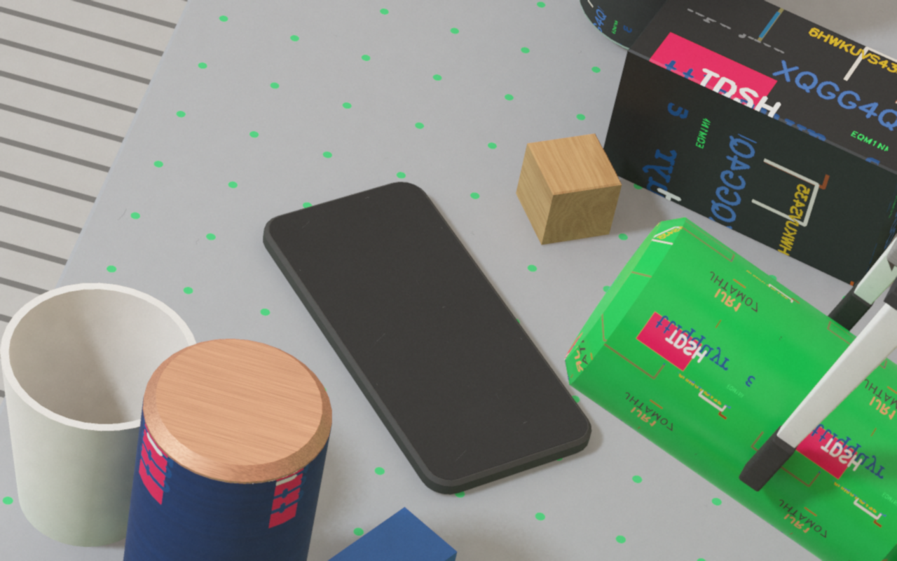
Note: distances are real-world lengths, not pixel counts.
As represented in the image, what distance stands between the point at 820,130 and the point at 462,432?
200mm

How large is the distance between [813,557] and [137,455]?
0.291 metres

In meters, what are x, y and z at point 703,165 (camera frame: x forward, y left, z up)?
(1.446, -0.107, 0.049)

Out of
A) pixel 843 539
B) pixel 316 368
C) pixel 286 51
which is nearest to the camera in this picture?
pixel 843 539

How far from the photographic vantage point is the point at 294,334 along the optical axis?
1.383 m

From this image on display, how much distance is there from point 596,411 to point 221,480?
0.815 feet

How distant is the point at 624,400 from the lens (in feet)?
3.790

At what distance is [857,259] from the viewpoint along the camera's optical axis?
4.715ft

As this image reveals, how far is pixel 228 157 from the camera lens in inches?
56.99

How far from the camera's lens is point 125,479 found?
4.133 ft

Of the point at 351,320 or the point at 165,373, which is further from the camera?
the point at 351,320

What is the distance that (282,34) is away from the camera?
1.505 m

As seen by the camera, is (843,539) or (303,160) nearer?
(843,539)

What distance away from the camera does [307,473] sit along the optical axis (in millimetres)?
1187

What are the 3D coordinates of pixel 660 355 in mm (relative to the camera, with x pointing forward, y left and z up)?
(1142, -70, -25)

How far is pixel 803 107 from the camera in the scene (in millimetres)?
1417

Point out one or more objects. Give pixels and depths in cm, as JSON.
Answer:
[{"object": "cup", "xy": [85, 380], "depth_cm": 130.2}, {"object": "cube", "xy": [568, 188], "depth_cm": 142.0}]

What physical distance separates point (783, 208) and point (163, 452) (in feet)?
1.199
